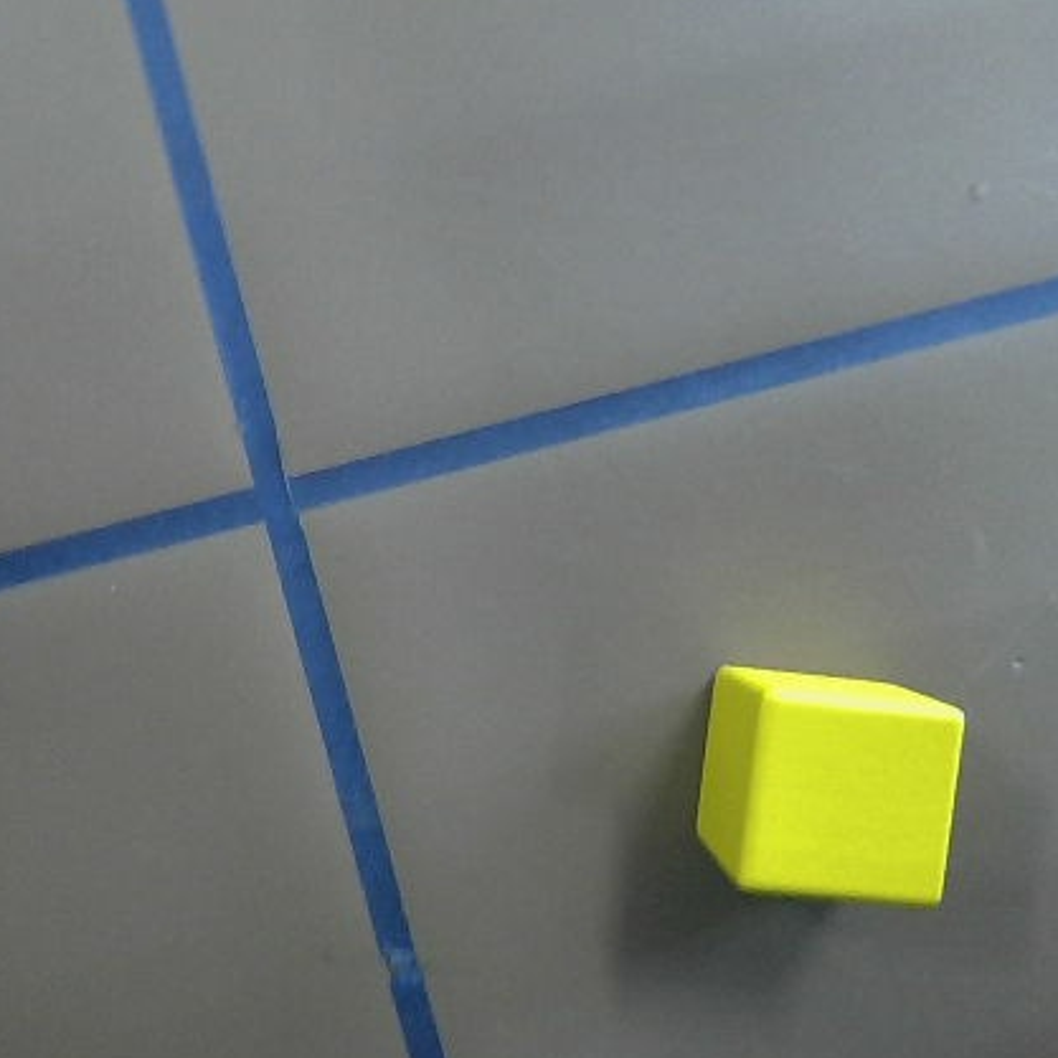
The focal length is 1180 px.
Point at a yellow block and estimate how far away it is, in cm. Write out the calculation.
Location: (833, 785)
Edges: (702, 774), (954, 802)
Size in pixels = √((954 − 702)² + (802 − 774)²) = 254 px
True size ≈ 6.4 cm
Distance = focal length × true size ÷ size in pixels = 1180 × 6.4 ÷ 254 = 29.7 cm
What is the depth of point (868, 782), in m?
0.282
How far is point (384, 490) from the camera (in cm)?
32.4
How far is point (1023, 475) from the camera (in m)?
0.327
